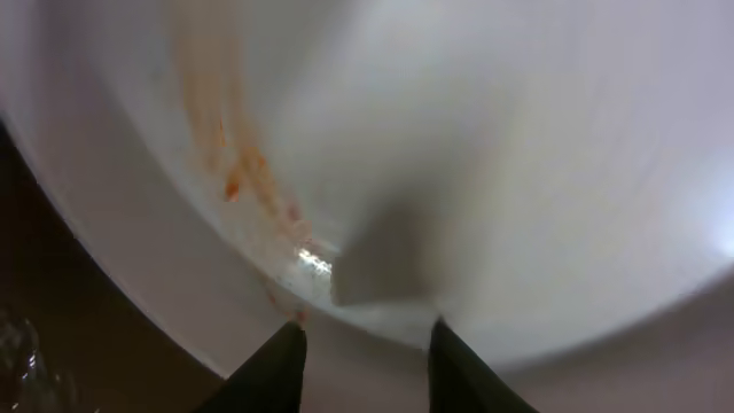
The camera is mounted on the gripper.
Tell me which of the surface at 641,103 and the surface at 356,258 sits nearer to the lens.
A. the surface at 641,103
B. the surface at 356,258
A. the surface at 641,103
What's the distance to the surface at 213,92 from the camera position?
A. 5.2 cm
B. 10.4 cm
B. 10.4 cm
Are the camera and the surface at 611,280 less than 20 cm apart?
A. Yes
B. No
A. Yes
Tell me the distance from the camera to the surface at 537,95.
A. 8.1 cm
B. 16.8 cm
A. 8.1 cm
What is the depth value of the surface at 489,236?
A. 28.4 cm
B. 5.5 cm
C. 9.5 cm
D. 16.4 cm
C. 9.5 cm
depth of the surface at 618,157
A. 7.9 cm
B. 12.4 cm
A. 7.9 cm
